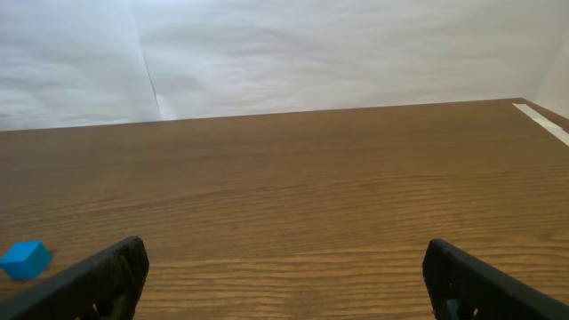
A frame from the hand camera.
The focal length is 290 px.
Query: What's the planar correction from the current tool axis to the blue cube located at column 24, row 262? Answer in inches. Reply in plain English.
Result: Pointing the fingers straight at the blue cube located at column 24, row 262 calls for a shift of 10.3 inches to the left and 6.0 inches down.
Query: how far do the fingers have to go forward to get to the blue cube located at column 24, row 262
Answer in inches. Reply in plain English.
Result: Projected onto the approach axis, the distance from the fingertips to the blue cube located at column 24, row 262 comes to 5.1 inches.
